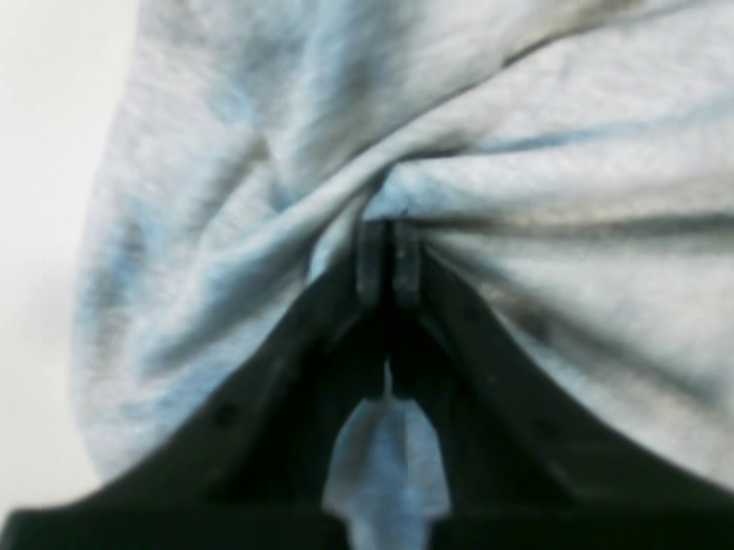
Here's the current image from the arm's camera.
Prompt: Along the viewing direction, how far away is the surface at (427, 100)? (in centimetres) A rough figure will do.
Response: Judging by eye, the surface at (427, 100) is 11 cm from the camera.

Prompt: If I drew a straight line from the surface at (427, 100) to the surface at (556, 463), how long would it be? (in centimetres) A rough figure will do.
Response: Measured point to point, the surface at (427, 100) and the surface at (556, 463) are 9 cm apart.

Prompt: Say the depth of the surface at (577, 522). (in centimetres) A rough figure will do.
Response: The surface at (577, 522) lies at roughly 4 cm from the camera.

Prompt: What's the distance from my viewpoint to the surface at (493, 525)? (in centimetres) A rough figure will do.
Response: Judging by eye, the surface at (493, 525) is 4 cm from the camera.

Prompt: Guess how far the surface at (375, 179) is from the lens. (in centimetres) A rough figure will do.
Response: The distance between the lens and the surface at (375, 179) is 11 cm.

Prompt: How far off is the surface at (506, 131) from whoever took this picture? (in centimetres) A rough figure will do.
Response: The surface at (506, 131) sits 11 cm from the camera.

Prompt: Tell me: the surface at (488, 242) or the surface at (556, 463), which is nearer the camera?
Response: Between the surface at (488, 242) and the surface at (556, 463), the lens is nearest to the surface at (556, 463).

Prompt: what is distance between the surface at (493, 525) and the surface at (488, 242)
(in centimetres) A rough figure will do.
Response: The direct distance between the surface at (493, 525) and the surface at (488, 242) works out to 8 cm.

